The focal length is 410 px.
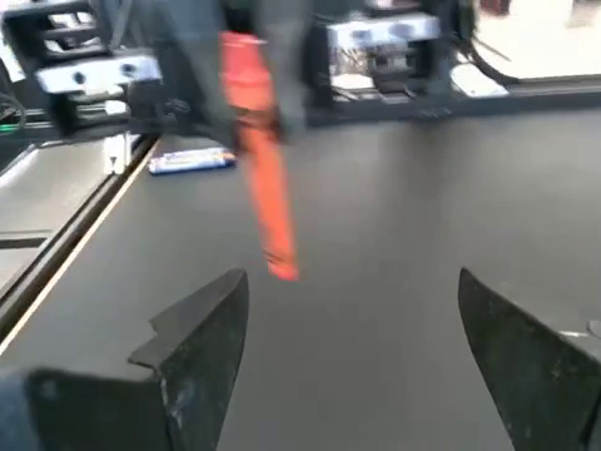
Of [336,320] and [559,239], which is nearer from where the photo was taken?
[336,320]

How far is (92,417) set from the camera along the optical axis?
0.043 meters

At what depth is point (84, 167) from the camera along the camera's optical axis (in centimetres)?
241.1

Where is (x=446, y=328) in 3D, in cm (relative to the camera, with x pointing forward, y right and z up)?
(23.5, 8.5, -6.0)

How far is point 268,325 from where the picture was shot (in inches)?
9.92

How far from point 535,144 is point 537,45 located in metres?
3.657

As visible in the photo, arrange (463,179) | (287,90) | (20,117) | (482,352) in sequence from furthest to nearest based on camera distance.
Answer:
(20,117), (463,179), (287,90), (482,352)

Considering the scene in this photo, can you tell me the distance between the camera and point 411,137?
1.476ft

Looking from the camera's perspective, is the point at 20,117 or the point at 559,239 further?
the point at 20,117

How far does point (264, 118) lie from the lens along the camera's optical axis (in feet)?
0.371

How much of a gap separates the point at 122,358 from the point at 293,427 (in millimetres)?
159

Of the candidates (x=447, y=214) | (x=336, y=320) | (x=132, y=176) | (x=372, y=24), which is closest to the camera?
(x=372, y=24)

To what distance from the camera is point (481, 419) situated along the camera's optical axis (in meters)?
0.190

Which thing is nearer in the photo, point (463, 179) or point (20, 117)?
point (463, 179)

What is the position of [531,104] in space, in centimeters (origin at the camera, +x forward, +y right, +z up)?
(48.0, 28.0, 14.6)

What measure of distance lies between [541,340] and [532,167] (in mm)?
358

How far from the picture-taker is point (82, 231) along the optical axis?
0.367 meters

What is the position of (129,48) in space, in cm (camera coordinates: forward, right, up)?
(17.1, -7.1, 7.3)

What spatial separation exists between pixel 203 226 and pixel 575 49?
12.673 ft

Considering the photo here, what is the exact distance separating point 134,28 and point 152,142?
0.356m

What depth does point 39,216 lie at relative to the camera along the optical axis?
200.0 cm

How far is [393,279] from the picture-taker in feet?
0.893

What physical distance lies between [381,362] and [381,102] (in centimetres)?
35.8
